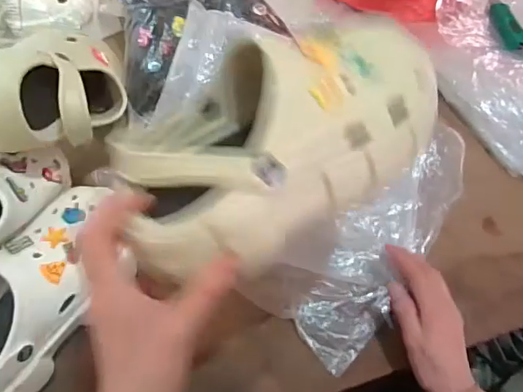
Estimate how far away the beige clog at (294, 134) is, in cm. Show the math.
Endpoints: (129, 246), (418, 39)
Actual size: about 24.5 cm
Apparent size = sqrt((418 - 129)^2 + (246 - 39)^2) = 355 px
Focal length: about 460 px
Depth = focal length * actual size / apparent size = 460 * 24.5 / 355 = 31.7 cm
